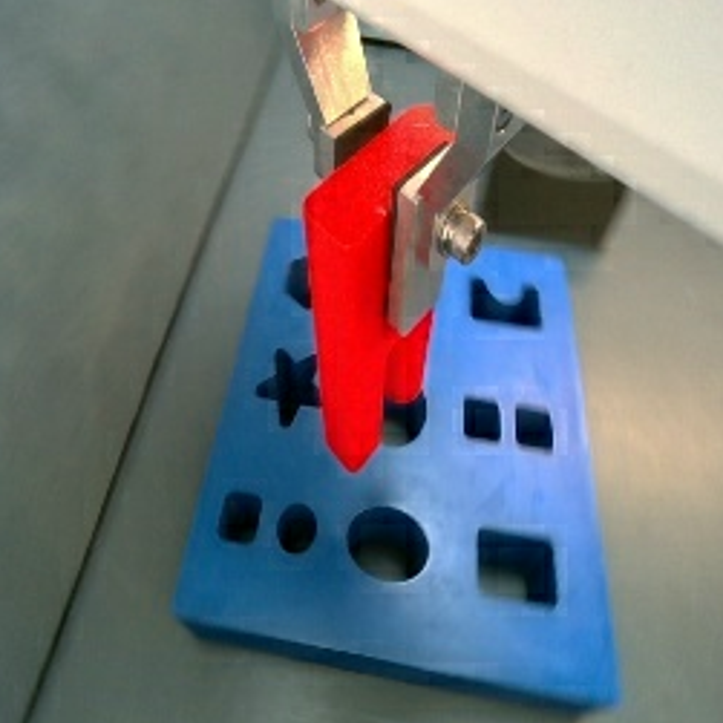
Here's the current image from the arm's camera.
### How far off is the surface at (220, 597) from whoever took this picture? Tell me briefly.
Somewhere near 23.6 centimetres.

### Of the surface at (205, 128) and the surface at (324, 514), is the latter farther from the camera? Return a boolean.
false

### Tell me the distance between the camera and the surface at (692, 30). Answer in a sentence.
That's 5.7 centimetres.

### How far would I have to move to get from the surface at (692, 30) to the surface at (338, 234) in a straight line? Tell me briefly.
Best guess: 7.5 centimetres.

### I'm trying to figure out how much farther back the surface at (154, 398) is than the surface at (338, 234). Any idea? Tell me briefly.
Estimated 22.8 centimetres.

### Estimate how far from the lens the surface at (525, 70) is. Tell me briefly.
Close to 7.0 centimetres.

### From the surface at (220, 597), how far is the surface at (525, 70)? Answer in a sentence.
I get 23.2 centimetres.

